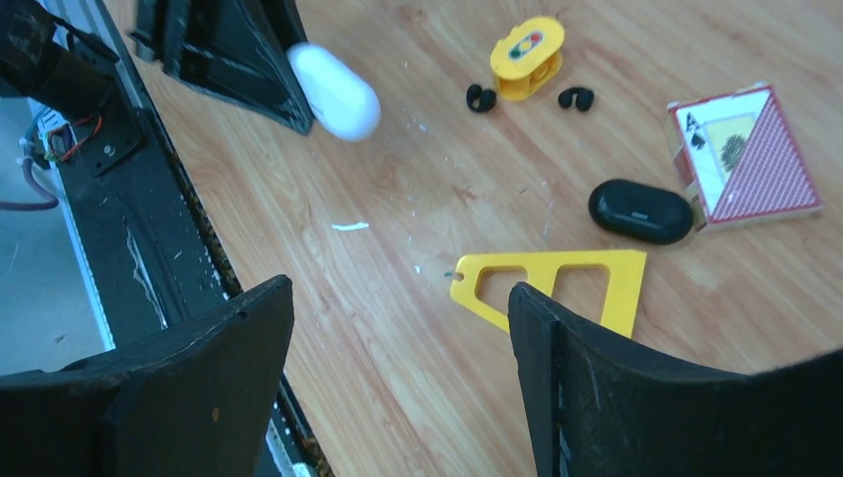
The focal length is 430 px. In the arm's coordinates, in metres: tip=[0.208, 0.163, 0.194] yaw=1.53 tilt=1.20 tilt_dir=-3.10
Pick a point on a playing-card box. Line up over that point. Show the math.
Playing-card box: at (739, 163)
Spot straight below the gripper: (463, 334)
Offset right in the image ~ 0.192 m
Offset up in the image ~ 0.103 m
Image right, in the arm's axes = (cos(yaw), sin(yaw)) = (cos(1.53), sin(1.53)) = (0.041, 0.999)
Image up, in the arm's axes = (-sin(yaw), cos(yaw)) = (-0.999, 0.041)
Move = offset right * image right + offset up * image up = 0.192 * (0.041, 0.999) + 0.103 * (-0.999, 0.041) = (-0.095, 0.196) m
Target = tip + move = (0.208, 0.163) + (-0.095, 0.196) = (0.113, 0.359) m
Length of the move = sqrt((-0.095)**2 + 0.196**2) = 0.218 m
Already lined up (within 0.02 m)? 0.218 >= 0.02, so no
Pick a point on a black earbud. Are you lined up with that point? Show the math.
Black earbud: at (584, 93)
Spot straight below the gripper: (463, 334)
Offset right in the image ~ 0.104 m
Offset up in the image ~ 0.178 m
Image right, in the arm's axes = (cos(yaw), sin(yaw)) = (cos(1.53), sin(1.53)) = (0.041, 0.999)
Image up, in the arm's axes = (-sin(yaw), cos(yaw)) = (-0.999, 0.041)
Move = offset right * image right + offset up * image up = 0.104 * (0.041, 0.999) + 0.178 * (-0.999, 0.041) = (-0.174, 0.111) m
Target = tip + move = (0.208, 0.163) + (-0.174, 0.111) = (0.034, 0.274) m
Length of the move = sqrt((-0.174)**2 + 0.111**2) = 0.206 m
Lined up (within 0.02 m)? 0.206 >= 0.02, so no
